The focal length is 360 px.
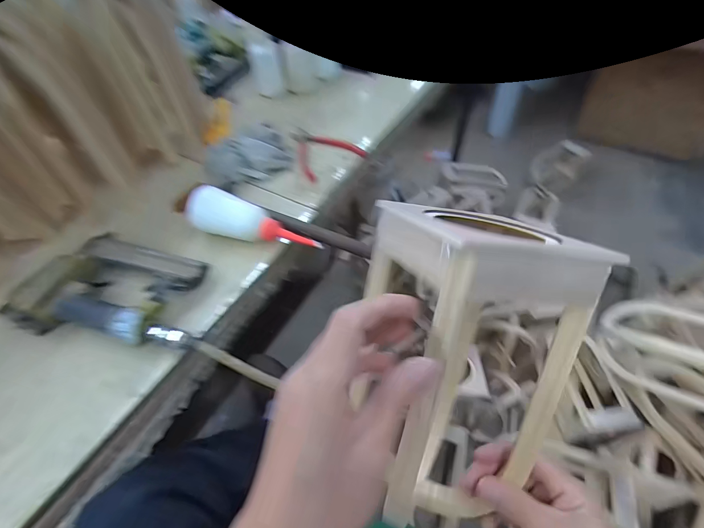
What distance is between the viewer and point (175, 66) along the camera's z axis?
1.805 ft

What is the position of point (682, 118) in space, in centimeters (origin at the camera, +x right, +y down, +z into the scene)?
(149.7, -65.9, 164.1)

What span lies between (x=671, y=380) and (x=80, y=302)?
0.995m

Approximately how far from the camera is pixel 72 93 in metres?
0.456

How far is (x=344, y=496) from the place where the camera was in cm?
15.9

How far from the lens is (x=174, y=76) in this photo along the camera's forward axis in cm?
55.0

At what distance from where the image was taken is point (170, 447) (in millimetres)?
451

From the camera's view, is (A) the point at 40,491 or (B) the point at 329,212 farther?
(B) the point at 329,212

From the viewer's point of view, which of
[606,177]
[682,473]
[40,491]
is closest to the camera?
[40,491]

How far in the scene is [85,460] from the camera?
1.191ft

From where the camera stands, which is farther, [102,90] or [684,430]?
[684,430]

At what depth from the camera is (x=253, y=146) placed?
0.601 m

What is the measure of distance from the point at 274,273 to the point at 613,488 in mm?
792

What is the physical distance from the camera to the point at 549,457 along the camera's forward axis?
86.8 cm

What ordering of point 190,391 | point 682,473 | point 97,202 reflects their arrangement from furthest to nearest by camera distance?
1. point 682,473
2. point 97,202
3. point 190,391

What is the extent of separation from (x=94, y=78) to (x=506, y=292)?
1.856ft

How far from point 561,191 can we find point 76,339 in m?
1.863

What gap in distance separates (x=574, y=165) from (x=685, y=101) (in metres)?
0.553

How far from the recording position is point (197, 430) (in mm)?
478

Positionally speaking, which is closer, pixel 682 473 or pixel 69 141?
pixel 69 141

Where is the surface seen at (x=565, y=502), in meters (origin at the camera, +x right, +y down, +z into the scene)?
(0.155, 0.173, 0.263)

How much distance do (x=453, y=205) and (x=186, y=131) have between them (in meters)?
0.819

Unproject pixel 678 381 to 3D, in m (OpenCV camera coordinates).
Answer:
(0.627, 0.226, 0.698)
